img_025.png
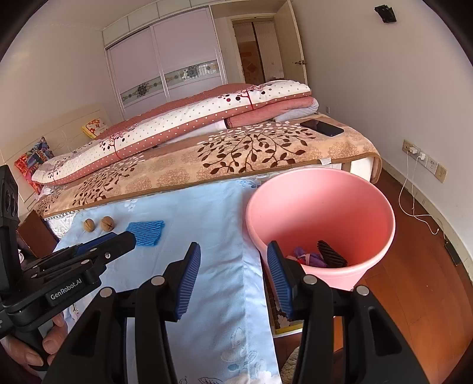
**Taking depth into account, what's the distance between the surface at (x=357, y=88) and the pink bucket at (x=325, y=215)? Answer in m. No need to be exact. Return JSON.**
{"estimate_m": 1.61}

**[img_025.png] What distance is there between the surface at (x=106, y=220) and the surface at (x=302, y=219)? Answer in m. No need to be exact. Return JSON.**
{"estimate_m": 0.42}

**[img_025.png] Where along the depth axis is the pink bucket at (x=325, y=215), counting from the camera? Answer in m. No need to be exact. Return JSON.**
{"estimate_m": 0.34}

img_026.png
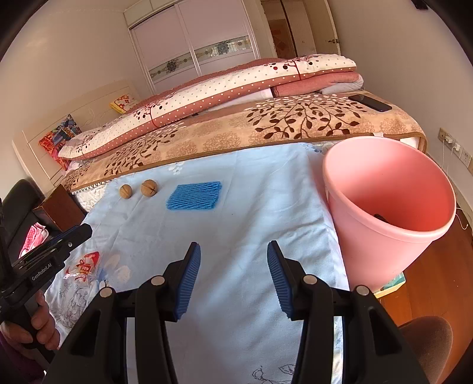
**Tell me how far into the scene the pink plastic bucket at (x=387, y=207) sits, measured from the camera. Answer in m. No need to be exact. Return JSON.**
{"estimate_m": 0.27}

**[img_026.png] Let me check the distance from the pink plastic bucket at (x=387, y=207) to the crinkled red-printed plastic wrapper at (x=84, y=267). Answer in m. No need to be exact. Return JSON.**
{"estimate_m": 0.56}

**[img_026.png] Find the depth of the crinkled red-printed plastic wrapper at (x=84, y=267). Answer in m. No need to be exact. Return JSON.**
{"estimate_m": 0.20}

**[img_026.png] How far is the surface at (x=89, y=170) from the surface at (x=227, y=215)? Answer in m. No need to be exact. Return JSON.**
{"estimate_m": 0.88}

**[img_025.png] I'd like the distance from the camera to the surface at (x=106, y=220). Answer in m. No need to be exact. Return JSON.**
{"estimate_m": 0.33}

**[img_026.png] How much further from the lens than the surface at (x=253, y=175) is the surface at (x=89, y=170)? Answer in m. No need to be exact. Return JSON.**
{"estimate_m": 0.40}

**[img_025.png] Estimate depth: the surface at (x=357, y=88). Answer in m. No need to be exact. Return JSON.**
{"estimate_m": 1.13}

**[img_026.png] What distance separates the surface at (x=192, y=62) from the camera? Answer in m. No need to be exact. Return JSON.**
{"estimate_m": 2.01}

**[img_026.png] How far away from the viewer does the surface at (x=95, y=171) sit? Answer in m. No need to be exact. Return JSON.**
{"estimate_m": 0.66}

